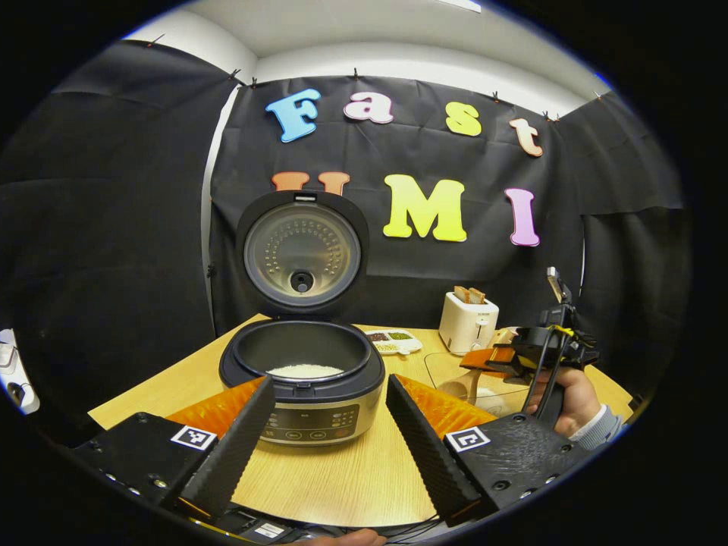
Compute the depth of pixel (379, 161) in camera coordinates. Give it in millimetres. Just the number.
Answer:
847
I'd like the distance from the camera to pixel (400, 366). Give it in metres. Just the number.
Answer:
0.511
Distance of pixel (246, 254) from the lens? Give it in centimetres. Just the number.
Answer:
33.6
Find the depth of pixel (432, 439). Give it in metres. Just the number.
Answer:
0.070
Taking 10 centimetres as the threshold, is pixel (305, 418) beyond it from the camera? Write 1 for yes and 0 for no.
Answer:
1
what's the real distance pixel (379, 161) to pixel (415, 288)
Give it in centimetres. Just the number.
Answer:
57.0
